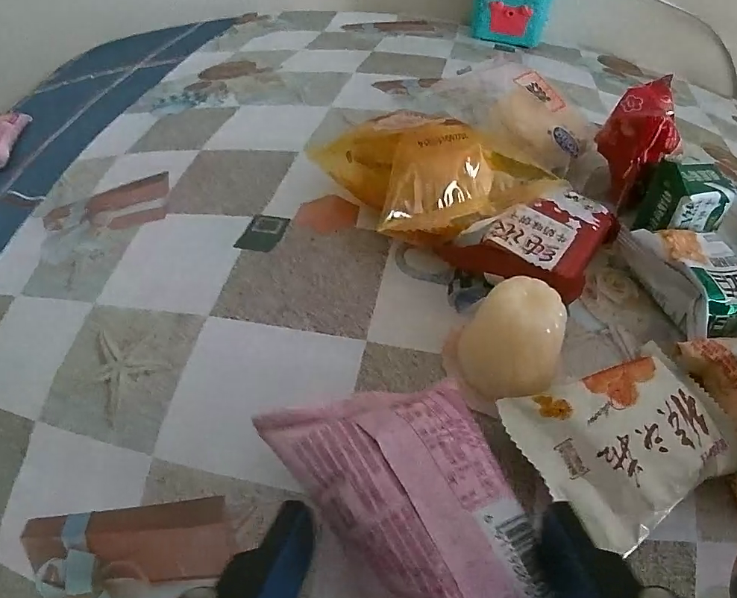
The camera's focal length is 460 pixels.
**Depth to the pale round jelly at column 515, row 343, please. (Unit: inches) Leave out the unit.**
5.4

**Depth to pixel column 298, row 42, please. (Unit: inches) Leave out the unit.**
15.7

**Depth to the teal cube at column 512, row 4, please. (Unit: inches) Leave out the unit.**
14.6

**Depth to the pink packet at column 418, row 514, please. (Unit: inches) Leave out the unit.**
3.7

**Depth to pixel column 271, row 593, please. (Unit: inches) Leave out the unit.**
2.9

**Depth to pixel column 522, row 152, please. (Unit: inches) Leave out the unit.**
9.1

